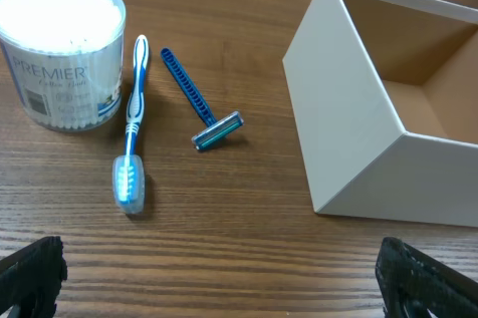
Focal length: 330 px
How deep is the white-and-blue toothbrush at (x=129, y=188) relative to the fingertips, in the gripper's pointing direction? 100 millimetres
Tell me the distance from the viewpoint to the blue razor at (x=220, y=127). 262 millimetres
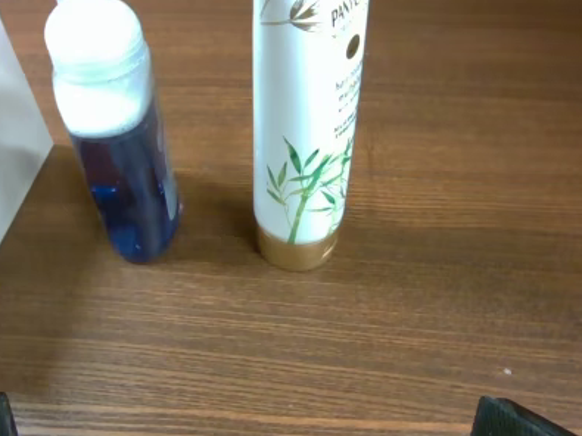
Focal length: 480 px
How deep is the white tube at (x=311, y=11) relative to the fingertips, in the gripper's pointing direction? 111 millimetres
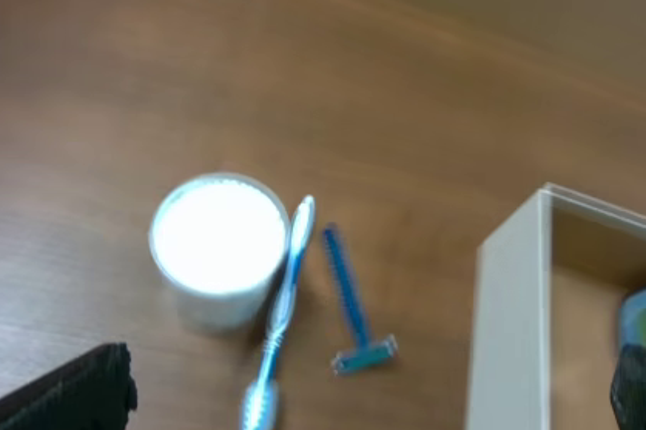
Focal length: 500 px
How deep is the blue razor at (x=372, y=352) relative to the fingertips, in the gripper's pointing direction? 210 millimetres
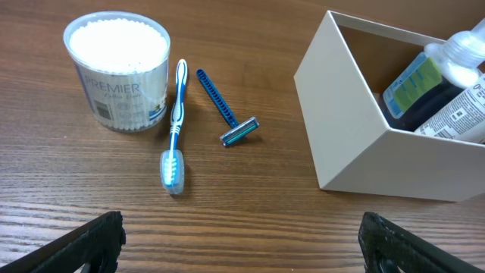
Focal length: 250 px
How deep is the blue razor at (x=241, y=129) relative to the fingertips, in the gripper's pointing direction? 168 millimetres
